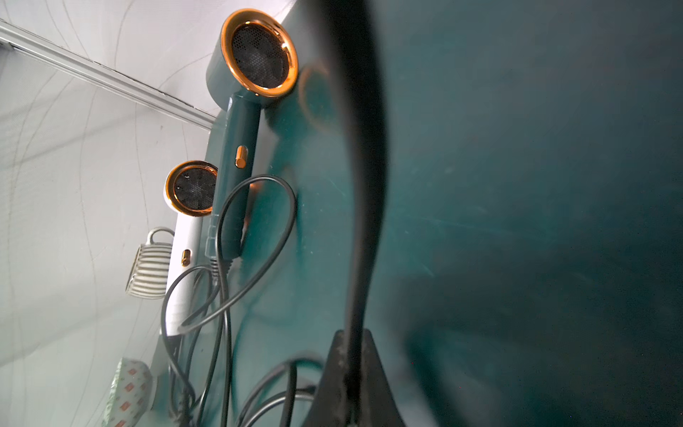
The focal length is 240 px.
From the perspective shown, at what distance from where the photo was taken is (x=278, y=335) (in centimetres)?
17.4

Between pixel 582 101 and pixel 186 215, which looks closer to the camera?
pixel 582 101

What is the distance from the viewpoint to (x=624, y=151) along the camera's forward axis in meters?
0.07

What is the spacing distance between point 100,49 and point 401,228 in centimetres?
75.6

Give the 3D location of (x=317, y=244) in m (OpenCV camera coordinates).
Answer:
(-0.021, 0.023, 0.163)

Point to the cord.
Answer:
(364, 184)

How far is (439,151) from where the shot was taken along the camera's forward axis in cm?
11.0

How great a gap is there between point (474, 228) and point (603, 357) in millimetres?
45

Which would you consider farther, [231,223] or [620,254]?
[231,223]

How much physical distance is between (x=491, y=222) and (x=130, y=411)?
593 mm

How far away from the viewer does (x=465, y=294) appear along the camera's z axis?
0.290 feet

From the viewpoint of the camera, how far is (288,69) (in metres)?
0.27

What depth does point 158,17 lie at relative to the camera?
1.417 ft

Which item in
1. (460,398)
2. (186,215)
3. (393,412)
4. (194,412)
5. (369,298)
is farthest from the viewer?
(186,215)

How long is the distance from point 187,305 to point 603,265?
45.3cm

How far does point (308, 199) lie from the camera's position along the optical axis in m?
0.18

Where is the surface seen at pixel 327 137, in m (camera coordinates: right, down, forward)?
(-0.016, -0.051, 0.186)

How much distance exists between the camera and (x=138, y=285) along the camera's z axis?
1.516 ft
